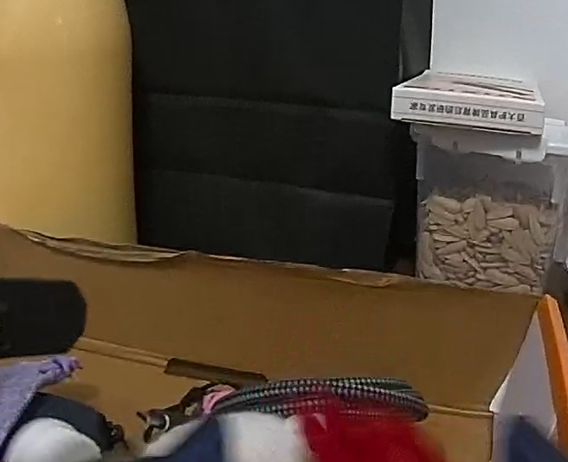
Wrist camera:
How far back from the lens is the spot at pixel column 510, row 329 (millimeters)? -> roughly 284 millimeters
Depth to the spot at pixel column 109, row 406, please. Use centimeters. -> roughly 31.1 centimeters
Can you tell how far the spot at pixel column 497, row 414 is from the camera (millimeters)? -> roughly 287 millimeters
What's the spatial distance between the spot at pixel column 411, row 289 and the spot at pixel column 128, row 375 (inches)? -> roughly 6.3 inches
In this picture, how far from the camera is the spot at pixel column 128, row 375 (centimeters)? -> roughly 33.8 centimeters
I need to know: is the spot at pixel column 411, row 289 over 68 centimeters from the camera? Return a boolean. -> false
